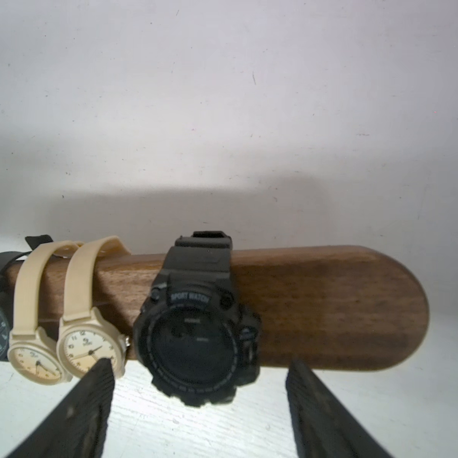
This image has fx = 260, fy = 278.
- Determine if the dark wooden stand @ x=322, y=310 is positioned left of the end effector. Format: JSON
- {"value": false}
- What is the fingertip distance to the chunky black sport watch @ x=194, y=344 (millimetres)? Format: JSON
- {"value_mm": 13}
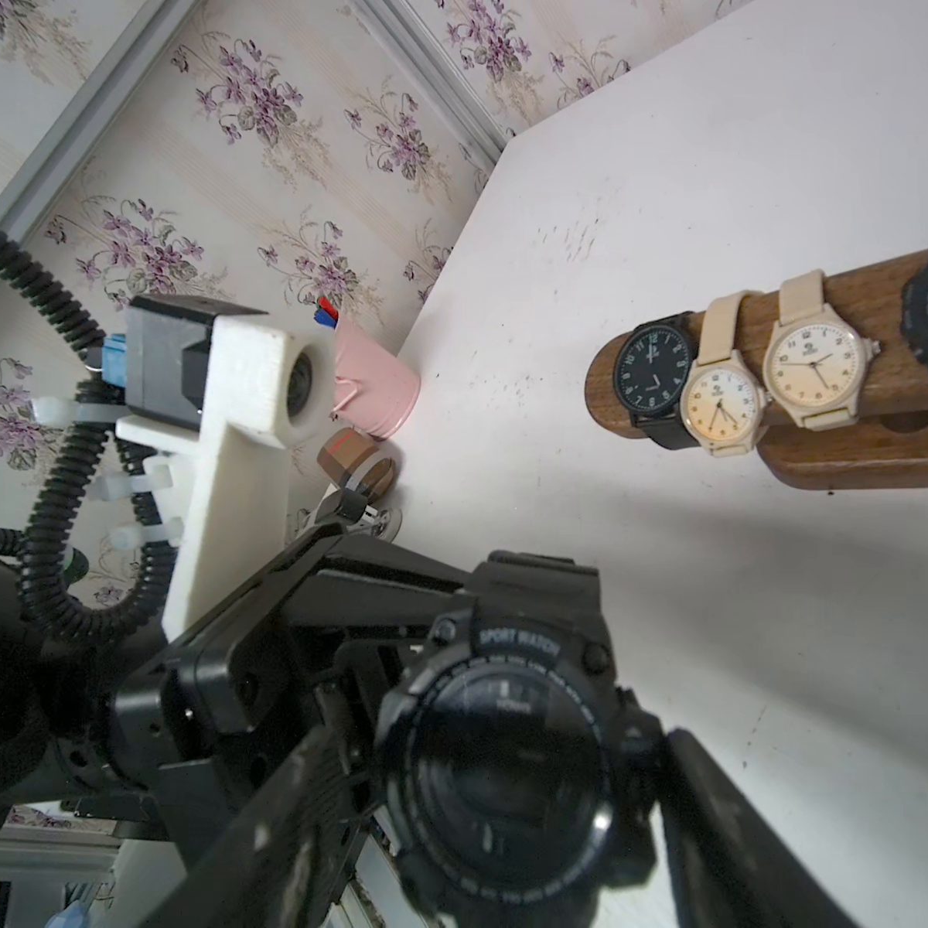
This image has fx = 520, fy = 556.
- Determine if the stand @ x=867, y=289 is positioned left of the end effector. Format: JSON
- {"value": false}
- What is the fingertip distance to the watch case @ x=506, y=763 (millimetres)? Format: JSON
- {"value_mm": 5}
